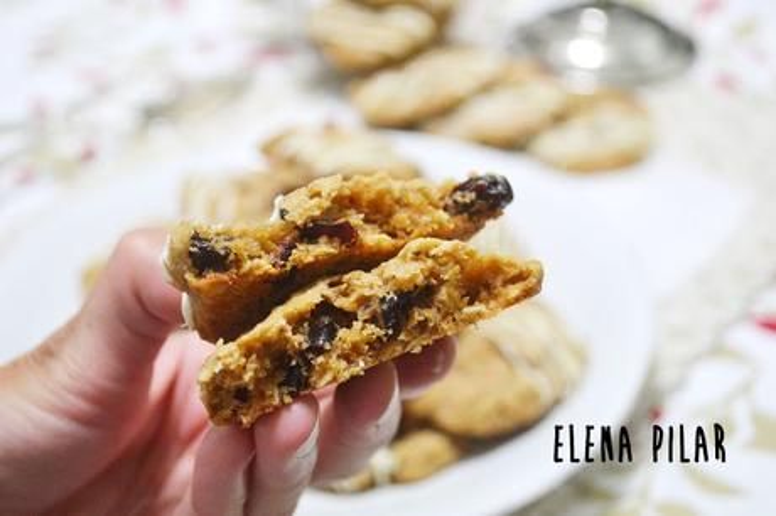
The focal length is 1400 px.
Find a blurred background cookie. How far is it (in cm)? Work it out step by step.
Position in the image: (503, 376)
Edges: (415, 420), (567, 334)
Apparent size = √((567 − 415)² + (420 − 334)²) = 175 px
Real size ≈ 5.0 cm
Depth = focal length × real size ÷ apparent size = 1400 × 5.0 ÷ 175 = 40.0 cm
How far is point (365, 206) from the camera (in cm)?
28.7
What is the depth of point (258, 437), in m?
0.28
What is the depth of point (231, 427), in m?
0.29
